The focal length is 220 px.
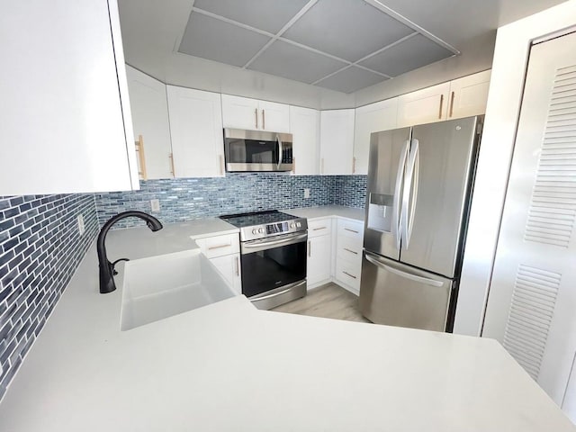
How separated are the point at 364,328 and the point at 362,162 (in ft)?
7.31

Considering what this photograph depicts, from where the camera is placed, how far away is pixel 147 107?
1667mm

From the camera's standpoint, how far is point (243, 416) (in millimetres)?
426

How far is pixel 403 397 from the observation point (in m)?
0.46

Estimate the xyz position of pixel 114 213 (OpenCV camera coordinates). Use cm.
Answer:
(-152, -2, 194)

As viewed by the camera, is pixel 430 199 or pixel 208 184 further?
pixel 208 184

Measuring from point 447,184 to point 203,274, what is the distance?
1667mm

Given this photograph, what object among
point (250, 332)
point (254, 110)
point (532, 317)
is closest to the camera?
point (250, 332)

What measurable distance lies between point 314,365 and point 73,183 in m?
0.68

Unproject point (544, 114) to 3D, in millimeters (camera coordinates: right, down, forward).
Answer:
(1274, -502, 1095)

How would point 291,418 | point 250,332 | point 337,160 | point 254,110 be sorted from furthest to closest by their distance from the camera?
point 337,160 → point 254,110 → point 250,332 → point 291,418

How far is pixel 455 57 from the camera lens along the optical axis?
1.45 metres

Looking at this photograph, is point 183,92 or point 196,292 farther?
point 183,92

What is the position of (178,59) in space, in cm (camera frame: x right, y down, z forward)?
(-72, -102, 144)

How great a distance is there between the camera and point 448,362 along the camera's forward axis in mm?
543

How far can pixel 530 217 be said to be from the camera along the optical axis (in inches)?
46.0

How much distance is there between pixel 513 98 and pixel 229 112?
80.5 inches

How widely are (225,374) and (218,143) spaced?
2.01 meters

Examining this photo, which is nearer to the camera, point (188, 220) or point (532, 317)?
point (532, 317)

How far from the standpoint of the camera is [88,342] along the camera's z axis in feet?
2.08

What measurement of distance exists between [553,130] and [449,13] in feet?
2.50

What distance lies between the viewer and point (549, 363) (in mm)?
1179

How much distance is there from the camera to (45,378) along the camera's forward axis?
20.4 inches
